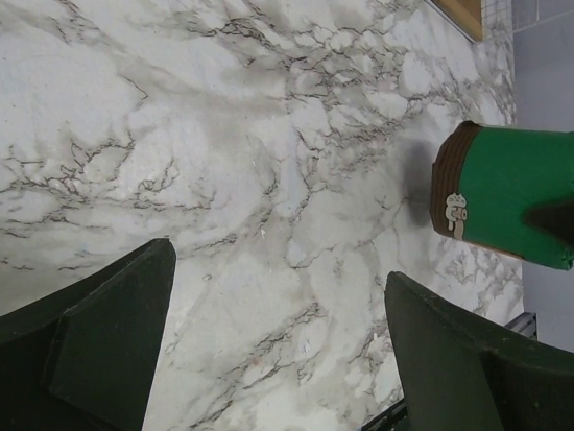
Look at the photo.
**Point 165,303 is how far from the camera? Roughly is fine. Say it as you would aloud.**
one hundred thirty-six millimetres

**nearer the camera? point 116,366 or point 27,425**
point 27,425

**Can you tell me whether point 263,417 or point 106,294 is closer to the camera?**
point 106,294

